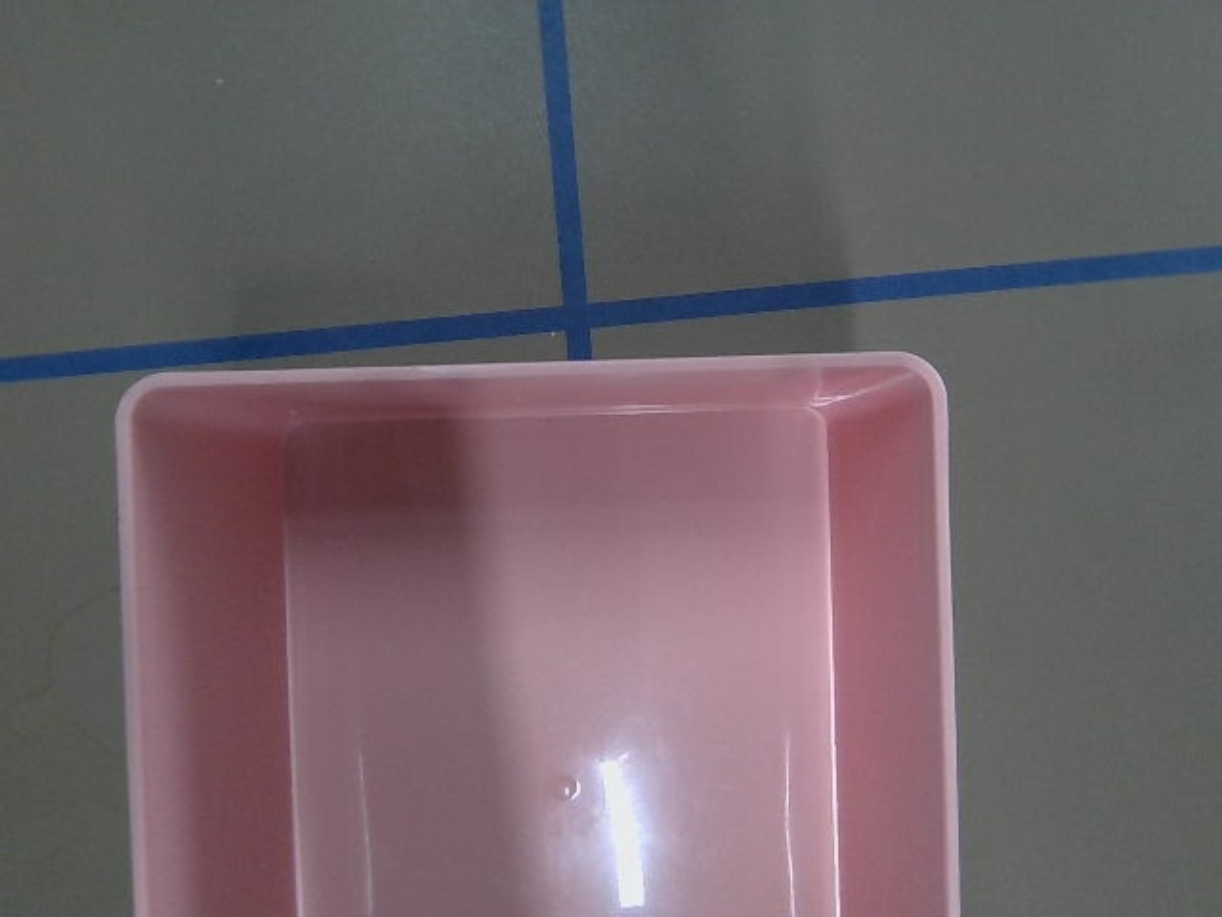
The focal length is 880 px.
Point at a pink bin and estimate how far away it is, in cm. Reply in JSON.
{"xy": [548, 639], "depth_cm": 35.7}
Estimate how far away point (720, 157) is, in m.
0.356
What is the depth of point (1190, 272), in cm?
35.5
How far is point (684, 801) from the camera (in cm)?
35.6
